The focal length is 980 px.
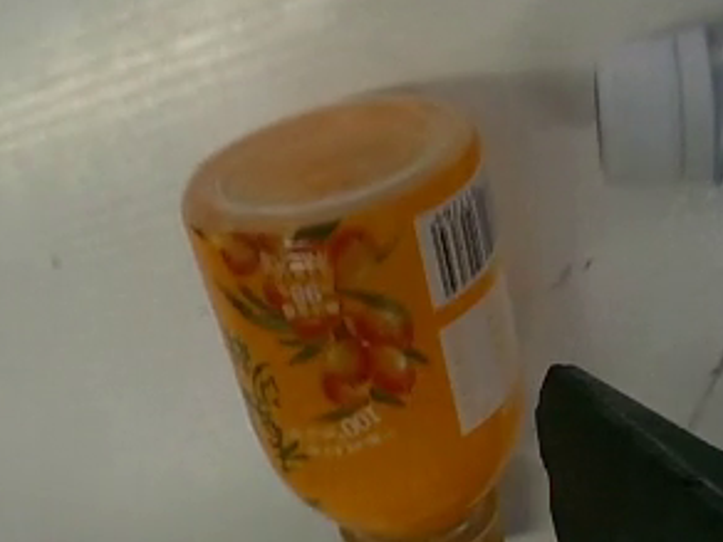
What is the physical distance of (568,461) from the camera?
13.6 centimetres

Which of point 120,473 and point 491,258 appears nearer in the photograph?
point 491,258

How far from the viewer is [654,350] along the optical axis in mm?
248

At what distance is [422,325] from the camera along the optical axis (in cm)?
19.0

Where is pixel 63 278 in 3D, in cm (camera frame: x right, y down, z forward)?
(-8.3, 0.2, 26.7)

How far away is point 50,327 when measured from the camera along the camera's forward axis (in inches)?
10.70

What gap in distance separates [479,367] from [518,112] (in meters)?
0.069

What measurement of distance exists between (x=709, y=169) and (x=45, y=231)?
0.557 feet

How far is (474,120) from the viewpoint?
238 millimetres

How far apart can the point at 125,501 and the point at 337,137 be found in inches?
5.43

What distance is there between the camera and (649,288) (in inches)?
9.60

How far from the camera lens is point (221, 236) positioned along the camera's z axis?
18.6 centimetres

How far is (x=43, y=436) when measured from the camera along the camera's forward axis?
0.928ft

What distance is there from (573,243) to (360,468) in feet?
0.267

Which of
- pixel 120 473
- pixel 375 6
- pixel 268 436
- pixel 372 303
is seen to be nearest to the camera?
pixel 372 303

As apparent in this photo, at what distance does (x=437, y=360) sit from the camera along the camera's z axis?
0.194 metres

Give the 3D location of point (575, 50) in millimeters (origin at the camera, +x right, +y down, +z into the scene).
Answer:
(50, -52, 230)

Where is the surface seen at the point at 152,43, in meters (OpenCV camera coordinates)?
(-0.053, -0.058, 0.243)

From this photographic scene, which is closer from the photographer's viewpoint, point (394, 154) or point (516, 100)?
point (394, 154)

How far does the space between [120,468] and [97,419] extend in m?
0.017

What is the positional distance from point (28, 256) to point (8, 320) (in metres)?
0.021

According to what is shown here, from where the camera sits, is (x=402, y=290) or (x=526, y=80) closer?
(x=402, y=290)

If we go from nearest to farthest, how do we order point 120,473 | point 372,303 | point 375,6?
1. point 372,303
2. point 375,6
3. point 120,473
